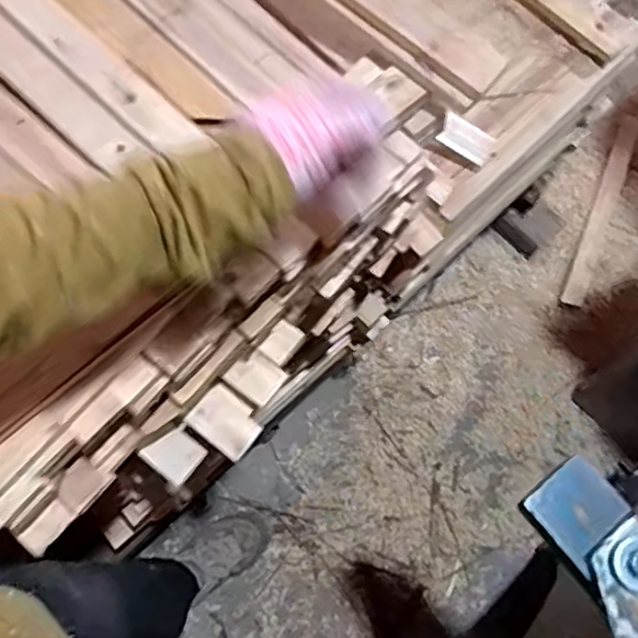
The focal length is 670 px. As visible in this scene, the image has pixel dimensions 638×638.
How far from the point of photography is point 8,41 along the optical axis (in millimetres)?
606

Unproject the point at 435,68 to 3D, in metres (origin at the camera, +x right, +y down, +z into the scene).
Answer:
(0.099, -0.211, 0.554)

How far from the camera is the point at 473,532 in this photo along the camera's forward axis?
123.9 cm

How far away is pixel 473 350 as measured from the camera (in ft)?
4.39

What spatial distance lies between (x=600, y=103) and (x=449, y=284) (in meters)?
0.45

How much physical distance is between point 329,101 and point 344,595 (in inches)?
39.74

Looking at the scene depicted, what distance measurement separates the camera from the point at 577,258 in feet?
4.49

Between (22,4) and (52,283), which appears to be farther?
(22,4)

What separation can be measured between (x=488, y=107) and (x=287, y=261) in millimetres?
529

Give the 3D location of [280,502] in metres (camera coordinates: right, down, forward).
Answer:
(-0.070, 0.338, 1.246)

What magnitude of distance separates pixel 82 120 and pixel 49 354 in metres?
0.22

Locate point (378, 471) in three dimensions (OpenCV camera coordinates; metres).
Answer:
(0.114, 0.287, 1.266)

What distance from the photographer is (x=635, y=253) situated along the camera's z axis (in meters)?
1.38

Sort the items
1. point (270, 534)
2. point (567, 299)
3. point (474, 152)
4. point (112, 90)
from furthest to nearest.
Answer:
1. point (567, 299)
2. point (270, 534)
3. point (474, 152)
4. point (112, 90)

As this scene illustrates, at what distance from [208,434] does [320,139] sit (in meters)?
0.36

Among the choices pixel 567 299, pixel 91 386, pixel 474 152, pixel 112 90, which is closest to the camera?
pixel 91 386

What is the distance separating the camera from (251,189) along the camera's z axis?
37.9 cm

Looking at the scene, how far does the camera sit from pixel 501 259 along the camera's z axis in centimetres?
138.2

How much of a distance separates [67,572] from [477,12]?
35.69 inches

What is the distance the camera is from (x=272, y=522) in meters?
1.22

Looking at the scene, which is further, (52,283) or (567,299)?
(567,299)

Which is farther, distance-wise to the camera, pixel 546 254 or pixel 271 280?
pixel 546 254

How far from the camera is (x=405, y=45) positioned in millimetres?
562
